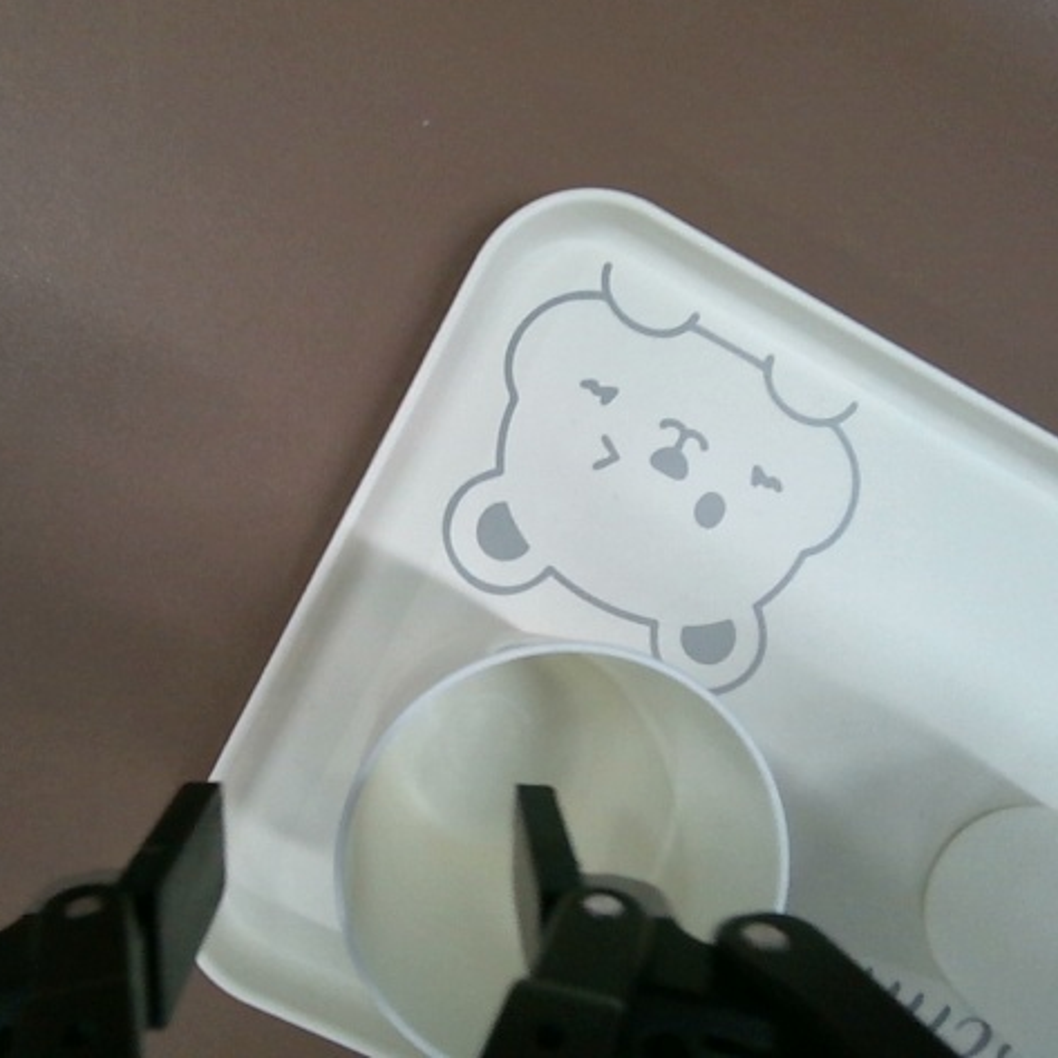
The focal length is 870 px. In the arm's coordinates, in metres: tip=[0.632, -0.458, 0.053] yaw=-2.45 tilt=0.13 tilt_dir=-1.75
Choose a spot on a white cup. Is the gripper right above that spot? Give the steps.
White cup: at (448, 824)
Going straight down, the gripper lands at: (365, 843)
Offset right in the picture ≈ 0.022 m
Offset up in the picture ≈ -0.011 m (as if seen from straight overhead; perspective puts the point's pixel above the landing spot)
Picture right, in the arm's axes = (cos(yaw), sin(yaw)) = (cos(-2.45), sin(-2.45)) = (-0.770, -0.638)
Picture up, in the arm's axes = (-sin(yaw), cos(yaw)) = (0.638, -0.770)
Move = offset right × picture right + offset up × picture up = 0.022 × (-0.770, -0.638) + (-0.011) × (0.638, -0.770) = (-0.024, -0.006) m
New position = tip + move = (0.632, -0.458) + (-0.024, -0.006) = (0.608, -0.464) m
Distance to move = √((-0.024)² + (-0.006)²) = 0.025 m
Lined up (within 0.02 m)? 0.025 ≥ 0.02, so no
